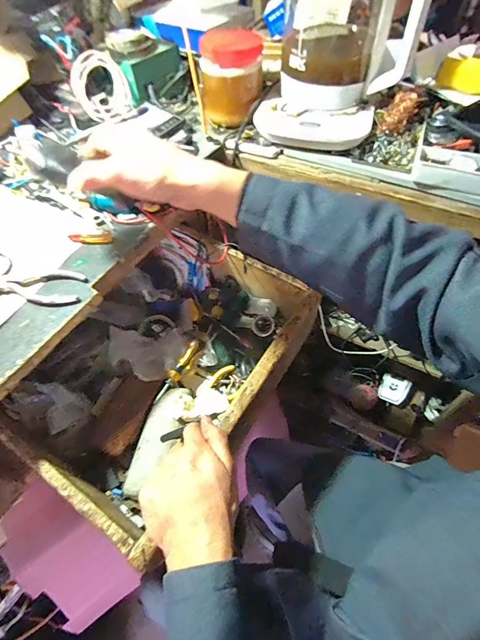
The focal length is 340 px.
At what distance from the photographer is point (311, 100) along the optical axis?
49.7 centimetres

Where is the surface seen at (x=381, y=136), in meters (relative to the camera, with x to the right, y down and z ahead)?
(0.198, -0.257, 0.480)

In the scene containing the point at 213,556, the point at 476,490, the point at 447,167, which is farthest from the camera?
the point at 447,167

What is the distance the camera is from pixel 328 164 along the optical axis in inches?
19.17

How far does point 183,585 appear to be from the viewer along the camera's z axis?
0.29 m

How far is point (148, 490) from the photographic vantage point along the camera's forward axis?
1.126ft

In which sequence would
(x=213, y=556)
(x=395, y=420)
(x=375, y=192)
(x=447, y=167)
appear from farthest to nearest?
(x=395, y=420)
(x=375, y=192)
(x=447, y=167)
(x=213, y=556)

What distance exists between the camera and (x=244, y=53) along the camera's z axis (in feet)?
1.68

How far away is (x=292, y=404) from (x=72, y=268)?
703mm

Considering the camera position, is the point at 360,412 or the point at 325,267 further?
the point at 360,412

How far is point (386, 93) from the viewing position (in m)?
0.55

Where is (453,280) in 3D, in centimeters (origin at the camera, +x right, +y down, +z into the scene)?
(17.7, -3.2, 28.3)

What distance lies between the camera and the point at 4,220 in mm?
473

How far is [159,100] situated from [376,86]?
366 mm

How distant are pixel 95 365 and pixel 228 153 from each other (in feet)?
1.26

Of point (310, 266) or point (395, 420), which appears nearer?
point (310, 266)

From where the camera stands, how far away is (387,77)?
47.2 centimetres

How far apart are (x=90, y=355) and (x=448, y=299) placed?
454 mm

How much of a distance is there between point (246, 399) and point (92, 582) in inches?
24.24

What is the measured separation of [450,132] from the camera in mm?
448

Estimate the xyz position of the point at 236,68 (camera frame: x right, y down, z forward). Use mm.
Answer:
(-5, -376, 511)

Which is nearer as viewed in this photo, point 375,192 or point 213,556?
point 213,556

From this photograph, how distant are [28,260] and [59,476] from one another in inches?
10.39
